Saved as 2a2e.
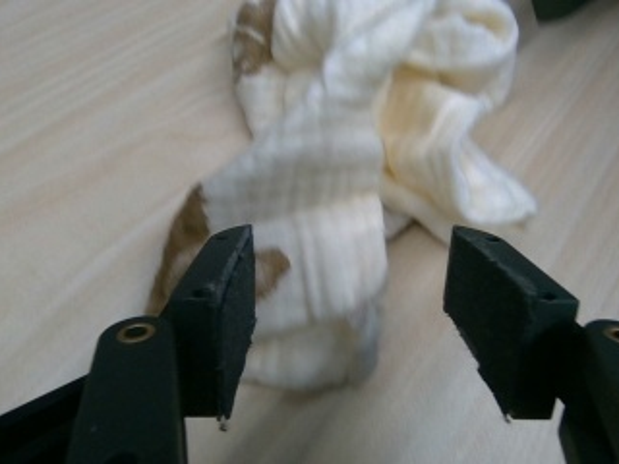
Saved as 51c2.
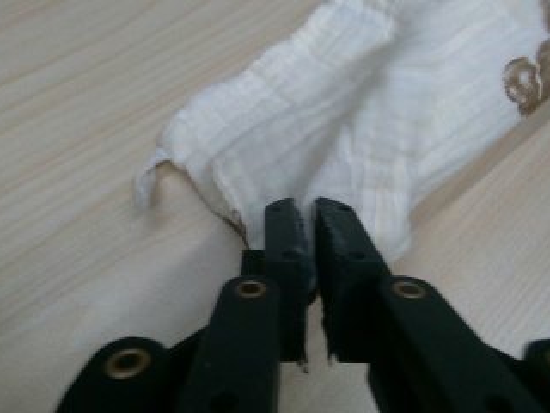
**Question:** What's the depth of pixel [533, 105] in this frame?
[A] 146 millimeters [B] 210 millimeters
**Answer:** A

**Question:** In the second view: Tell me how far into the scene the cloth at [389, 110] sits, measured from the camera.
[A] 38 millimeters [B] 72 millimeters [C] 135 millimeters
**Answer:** C

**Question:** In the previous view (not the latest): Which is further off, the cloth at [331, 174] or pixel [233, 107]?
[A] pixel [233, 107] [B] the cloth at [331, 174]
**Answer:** A

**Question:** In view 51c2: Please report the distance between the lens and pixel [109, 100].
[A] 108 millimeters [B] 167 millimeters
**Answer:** B

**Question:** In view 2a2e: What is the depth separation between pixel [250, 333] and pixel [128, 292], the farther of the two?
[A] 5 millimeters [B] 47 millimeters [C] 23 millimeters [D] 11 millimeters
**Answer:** B

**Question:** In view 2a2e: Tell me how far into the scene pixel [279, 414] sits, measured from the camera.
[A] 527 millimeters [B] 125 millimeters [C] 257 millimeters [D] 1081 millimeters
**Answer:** B

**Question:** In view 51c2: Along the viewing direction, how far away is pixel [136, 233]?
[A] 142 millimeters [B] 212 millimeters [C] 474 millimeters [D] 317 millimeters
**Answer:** A

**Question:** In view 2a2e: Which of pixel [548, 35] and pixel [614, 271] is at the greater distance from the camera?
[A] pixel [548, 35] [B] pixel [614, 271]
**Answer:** A

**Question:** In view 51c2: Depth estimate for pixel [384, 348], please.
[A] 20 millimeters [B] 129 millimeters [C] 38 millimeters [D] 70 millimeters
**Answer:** D

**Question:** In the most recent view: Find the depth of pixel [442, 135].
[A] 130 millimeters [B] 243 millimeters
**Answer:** A

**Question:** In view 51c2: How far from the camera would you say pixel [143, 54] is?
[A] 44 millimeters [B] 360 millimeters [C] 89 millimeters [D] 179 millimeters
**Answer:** D

